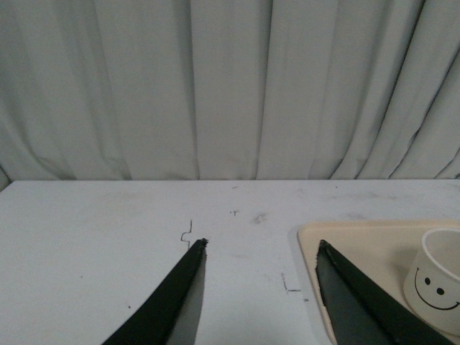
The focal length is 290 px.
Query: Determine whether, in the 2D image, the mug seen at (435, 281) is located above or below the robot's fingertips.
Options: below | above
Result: below
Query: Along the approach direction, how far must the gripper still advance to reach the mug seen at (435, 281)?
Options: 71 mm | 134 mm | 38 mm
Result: 134 mm
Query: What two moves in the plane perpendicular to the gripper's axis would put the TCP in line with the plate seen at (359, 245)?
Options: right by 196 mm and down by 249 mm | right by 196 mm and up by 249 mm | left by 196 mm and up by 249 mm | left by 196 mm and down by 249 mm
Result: right by 196 mm and down by 249 mm
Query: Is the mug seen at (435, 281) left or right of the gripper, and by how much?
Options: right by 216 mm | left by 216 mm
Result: right by 216 mm
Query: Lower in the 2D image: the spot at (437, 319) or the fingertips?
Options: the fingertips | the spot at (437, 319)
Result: the spot at (437, 319)
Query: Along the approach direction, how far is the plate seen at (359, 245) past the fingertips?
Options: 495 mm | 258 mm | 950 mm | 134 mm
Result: 258 mm
